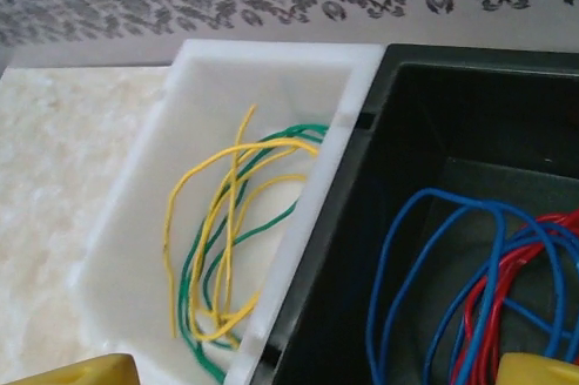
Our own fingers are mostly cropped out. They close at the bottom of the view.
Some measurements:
Looking through the camera, the black bin near (327, 269) is about 161 mm away.
In the plane perpendicular to the gripper's axis, the tool must move to align with the white bin near (269, 49) by 21 mm left and 43 mm up.
In this image, the depth of the white bin near (269, 49) is roughly 213 mm.
Lining my fingers up with the black bin near (327, 269) takes a sideways move of 4 mm right.
